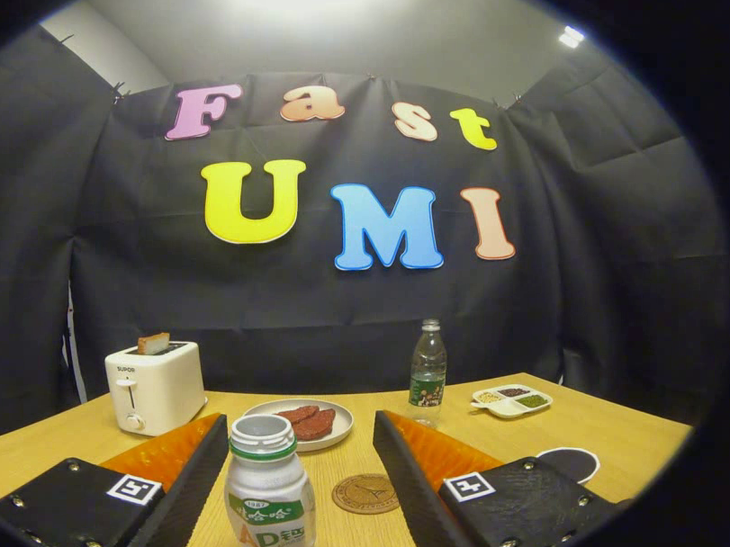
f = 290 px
Which is farther out, point (399, 168) or point (111, 426)? Answer in JSON.
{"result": "point (399, 168)"}
How much larger is the depth of point (515, 366) than that of point (527, 400)? In cm, please. Answer in JSON.
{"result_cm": 42.3}
Order point (270, 457) and point (357, 358) by distance to the camera: which is closest? Answer in JSON.
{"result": "point (270, 457)"}
What distance separates point (436, 237) from the camera? In cm, please. Answer in JSON.
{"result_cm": 92.3}
What's the as-the-crow-flies distance from point (527, 400) to point (111, 426)? In cm, please. Answer in JSON.
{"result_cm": 84.6}
Say how far point (515, 366) is from point (399, 168). In cm, please. Answer in JSON.
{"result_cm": 88.1}
